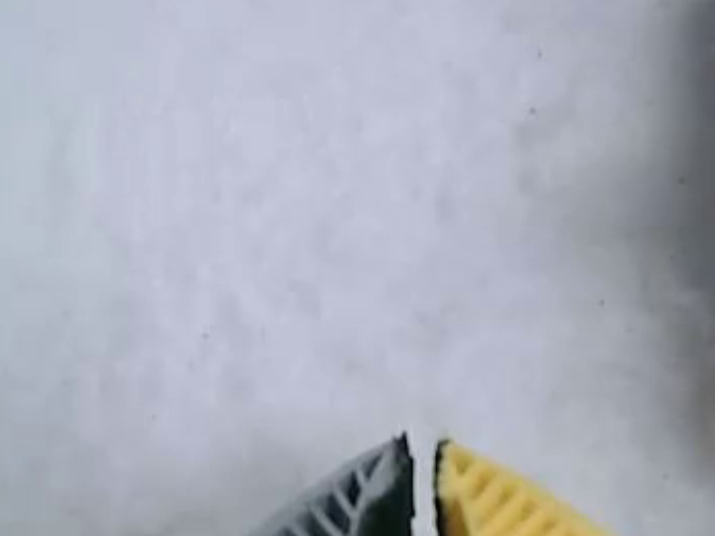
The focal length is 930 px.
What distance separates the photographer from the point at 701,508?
0.529 ft

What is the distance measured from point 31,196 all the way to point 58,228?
0.50 inches

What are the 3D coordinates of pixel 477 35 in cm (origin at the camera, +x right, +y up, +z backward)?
(2.9, 5.6, -22.5)

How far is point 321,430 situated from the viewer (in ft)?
0.608

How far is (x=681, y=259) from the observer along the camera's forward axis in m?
0.185

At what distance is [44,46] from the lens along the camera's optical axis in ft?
0.827

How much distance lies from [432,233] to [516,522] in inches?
3.82

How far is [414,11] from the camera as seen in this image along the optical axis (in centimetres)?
23.3

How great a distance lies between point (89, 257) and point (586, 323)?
11.1 cm

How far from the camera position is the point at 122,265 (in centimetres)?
21.4

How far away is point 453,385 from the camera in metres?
0.183

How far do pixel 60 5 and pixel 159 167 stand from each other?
0.210 ft

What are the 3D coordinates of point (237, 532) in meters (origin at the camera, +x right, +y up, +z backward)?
(-0.023, -0.050, -0.179)

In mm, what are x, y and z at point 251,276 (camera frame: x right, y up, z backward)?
(-23, -2, -206)

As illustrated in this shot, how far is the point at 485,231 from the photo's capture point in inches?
7.81

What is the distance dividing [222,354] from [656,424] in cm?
9.0

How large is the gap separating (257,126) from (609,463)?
0.374 ft

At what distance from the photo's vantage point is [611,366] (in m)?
0.178

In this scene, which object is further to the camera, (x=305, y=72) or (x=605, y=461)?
(x=305, y=72)
